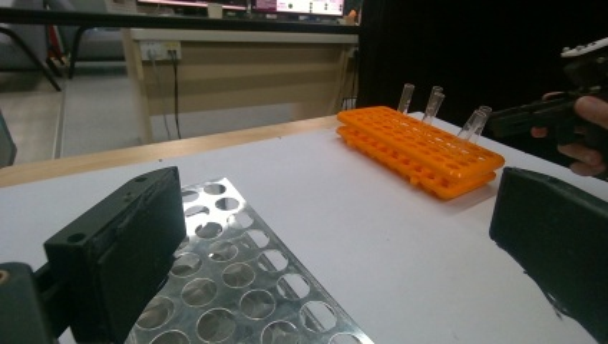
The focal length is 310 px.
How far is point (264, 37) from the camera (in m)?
1.581
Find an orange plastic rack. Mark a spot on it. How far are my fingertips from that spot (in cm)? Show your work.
Where the fingertips would meet: pixel (331, 177), depth ≈ 11.2 cm
Orange plastic rack: pixel (443, 164), depth ≈ 40.3 cm
Forward = object depth - fingertip depth = 40.3 - 11.2 = 29.1 cm
Right of the fingertips ≈ 17.2 cm
Down from the fingertips ≈ -1.2 cm
Total distance = √(forward² + right² + down²) = √(29.1² + 17.2² + (-1.2)²) = 33.8 cm
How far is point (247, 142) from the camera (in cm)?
56.4
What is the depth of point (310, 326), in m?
0.163
